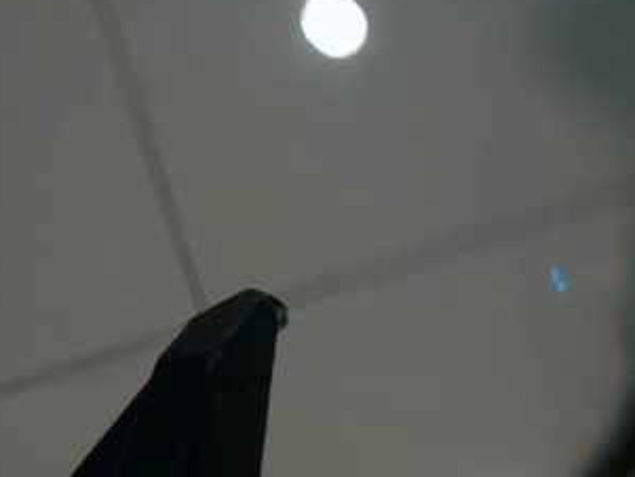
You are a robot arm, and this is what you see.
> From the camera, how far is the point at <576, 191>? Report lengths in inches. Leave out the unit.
23.9
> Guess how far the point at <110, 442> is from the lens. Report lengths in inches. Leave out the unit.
3.3
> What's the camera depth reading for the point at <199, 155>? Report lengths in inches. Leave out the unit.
26.5
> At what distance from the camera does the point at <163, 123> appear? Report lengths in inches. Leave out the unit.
26.9
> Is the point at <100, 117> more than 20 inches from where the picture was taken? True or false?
true
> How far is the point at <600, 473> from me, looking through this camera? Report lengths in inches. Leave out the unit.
23.7
